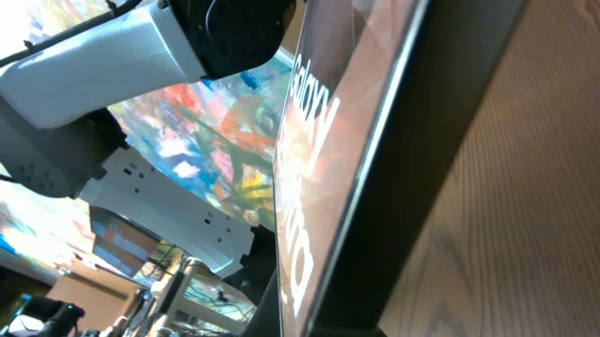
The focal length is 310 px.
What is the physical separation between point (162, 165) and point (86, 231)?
181.1 centimetres

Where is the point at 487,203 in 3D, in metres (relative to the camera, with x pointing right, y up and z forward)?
(0.207, -0.040, 0.329)

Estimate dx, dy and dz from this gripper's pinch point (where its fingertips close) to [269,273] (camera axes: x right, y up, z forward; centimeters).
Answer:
(-3.6, -10.3, 29.8)

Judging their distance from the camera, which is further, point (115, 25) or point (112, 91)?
point (112, 91)

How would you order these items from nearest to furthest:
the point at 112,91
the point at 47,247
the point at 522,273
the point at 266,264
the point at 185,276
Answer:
the point at 112,91 < the point at 522,273 < the point at 266,264 < the point at 185,276 < the point at 47,247

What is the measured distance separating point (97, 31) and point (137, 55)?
3.2 centimetres

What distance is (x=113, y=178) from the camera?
31.5 centimetres

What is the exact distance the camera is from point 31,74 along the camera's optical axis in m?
0.224

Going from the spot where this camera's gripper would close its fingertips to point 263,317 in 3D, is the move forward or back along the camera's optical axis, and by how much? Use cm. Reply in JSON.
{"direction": "back", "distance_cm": 3.1}

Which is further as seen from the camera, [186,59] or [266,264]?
[266,264]

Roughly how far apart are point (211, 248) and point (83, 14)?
920mm

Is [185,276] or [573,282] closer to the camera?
[573,282]

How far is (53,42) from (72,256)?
12.942 ft

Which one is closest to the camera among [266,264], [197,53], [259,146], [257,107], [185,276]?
[197,53]

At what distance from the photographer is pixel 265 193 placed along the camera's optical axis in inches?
52.98

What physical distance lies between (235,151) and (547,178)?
1.014 m

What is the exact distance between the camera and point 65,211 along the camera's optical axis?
2.383 m

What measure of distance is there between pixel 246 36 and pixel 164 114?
1.047 meters

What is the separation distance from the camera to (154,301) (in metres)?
1.848

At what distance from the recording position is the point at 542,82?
0.352 meters

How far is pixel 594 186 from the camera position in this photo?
0.252 meters

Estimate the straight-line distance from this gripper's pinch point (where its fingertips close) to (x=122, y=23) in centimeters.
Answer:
19.7

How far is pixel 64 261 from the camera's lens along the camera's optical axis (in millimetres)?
3517

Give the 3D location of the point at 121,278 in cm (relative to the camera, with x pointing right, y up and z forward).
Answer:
(-198.9, -126.3, 341.3)

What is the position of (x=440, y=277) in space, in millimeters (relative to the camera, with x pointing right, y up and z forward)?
(155, -120, 328)

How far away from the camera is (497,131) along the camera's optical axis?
0.369 m

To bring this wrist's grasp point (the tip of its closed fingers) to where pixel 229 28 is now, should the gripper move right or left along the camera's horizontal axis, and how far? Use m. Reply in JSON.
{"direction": "left", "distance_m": 0.041}
